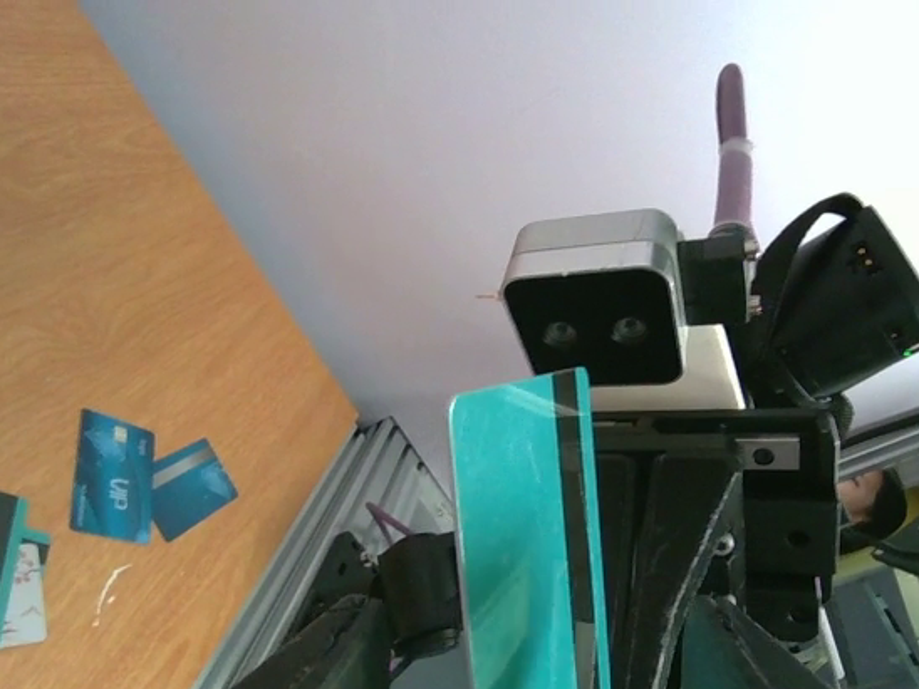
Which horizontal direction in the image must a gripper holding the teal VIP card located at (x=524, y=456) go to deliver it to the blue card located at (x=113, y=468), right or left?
left
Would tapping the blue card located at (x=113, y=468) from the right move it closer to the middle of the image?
no
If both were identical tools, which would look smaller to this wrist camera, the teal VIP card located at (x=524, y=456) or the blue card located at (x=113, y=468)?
the blue card
